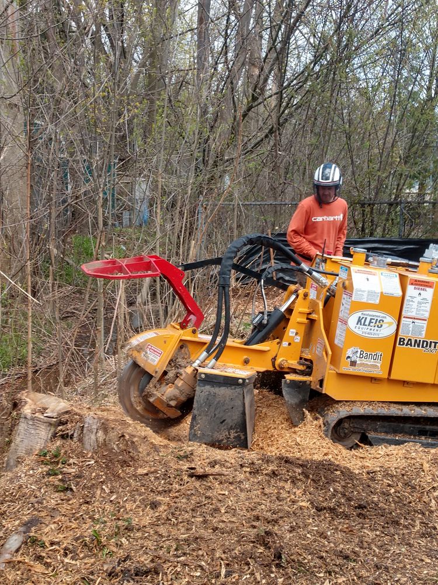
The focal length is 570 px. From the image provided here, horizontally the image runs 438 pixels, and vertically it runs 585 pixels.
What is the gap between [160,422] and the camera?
15.5 feet

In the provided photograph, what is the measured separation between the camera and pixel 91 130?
6.08 m

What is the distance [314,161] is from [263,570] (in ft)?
32.7

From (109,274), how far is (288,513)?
221 cm

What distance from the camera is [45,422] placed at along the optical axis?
12.4ft

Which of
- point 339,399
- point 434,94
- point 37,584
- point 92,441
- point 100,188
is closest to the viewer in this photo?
point 37,584

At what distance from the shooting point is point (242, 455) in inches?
153

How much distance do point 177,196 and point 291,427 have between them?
3369 millimetres

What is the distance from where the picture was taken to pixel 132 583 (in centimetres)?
256

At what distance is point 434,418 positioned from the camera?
4559 mm

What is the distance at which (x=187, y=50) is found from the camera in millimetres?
7160

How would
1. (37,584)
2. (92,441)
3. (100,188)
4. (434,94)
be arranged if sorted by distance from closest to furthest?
(37,584) < (92,441) < (100,188) < (434,94)

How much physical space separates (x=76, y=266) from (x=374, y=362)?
4615 mm

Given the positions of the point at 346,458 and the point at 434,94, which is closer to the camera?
the point at 346,458

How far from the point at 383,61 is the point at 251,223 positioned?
4.25 meters

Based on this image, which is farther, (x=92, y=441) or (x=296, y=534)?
(x=92, y=441)

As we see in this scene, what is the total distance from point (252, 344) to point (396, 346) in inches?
44.9

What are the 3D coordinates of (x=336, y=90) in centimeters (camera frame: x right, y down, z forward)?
(221, -381, 1073)

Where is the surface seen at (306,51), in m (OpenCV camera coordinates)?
(1.58, -4.33, 10.21)

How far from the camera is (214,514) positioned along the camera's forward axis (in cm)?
314

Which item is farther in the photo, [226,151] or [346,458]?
[226,151]

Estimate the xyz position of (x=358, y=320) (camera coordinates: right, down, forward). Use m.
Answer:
(1.04, 0.21, 4.23)

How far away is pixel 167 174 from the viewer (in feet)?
22.8
